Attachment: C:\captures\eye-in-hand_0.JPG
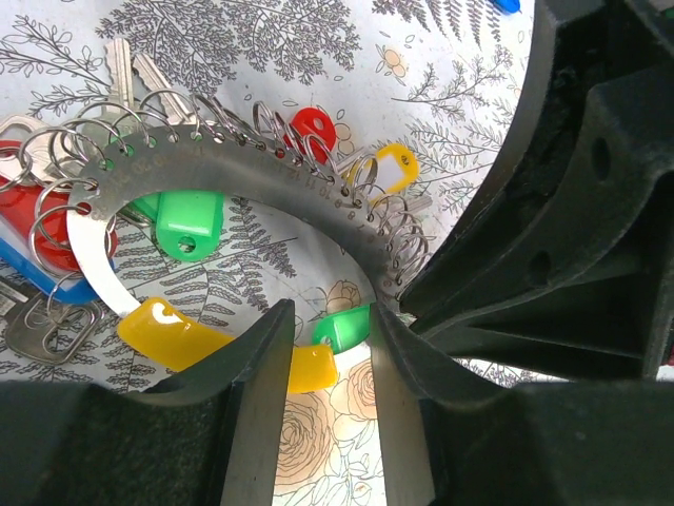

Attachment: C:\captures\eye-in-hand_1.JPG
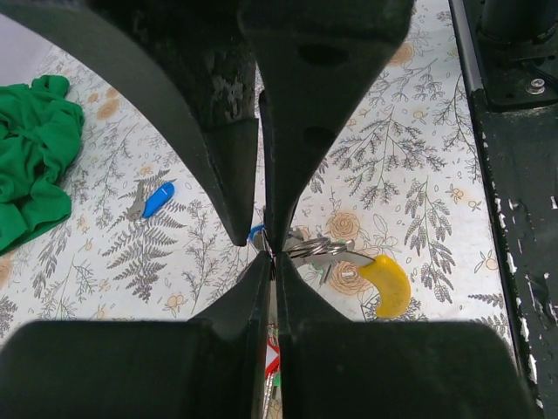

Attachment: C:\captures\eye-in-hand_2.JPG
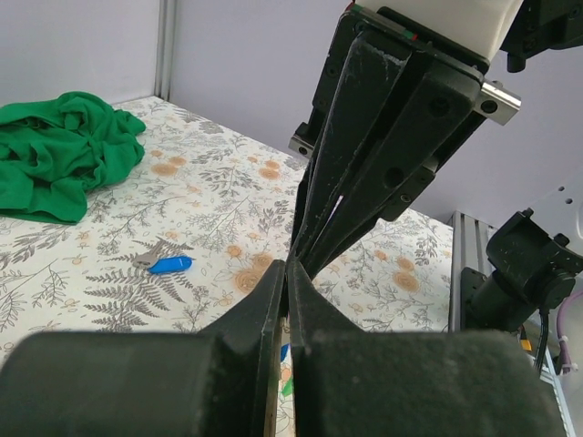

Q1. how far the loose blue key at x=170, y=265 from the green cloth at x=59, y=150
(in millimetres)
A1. Around 209 mm.

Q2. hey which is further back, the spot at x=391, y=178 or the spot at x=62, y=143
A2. The spot at x=62, y=143.

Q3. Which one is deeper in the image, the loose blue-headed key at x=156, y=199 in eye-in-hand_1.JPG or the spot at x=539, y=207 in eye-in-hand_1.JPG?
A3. The loose blue-headed key at x=156, y=199 in eye-in-hand_1.JPG.

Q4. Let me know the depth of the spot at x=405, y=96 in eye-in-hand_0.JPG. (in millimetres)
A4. Around 220 mm.

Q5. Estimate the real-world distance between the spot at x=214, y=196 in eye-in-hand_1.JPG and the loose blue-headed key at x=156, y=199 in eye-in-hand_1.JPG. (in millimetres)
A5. Around 280 mm.

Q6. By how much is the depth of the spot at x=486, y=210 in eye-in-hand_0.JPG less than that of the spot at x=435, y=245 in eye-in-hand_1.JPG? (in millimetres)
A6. 140 mm.

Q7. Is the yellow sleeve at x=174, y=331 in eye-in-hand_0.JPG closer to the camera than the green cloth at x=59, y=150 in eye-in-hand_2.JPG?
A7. Yes.

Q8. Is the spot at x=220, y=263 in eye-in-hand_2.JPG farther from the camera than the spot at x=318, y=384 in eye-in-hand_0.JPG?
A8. Yes.

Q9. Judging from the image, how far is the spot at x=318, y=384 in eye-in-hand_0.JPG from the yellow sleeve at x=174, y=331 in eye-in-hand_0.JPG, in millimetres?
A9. Around 57 mm.

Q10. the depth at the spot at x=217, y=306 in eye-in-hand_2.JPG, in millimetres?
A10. Around 371 mm.

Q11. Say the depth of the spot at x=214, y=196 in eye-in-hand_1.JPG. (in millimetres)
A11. Around 116 mm.

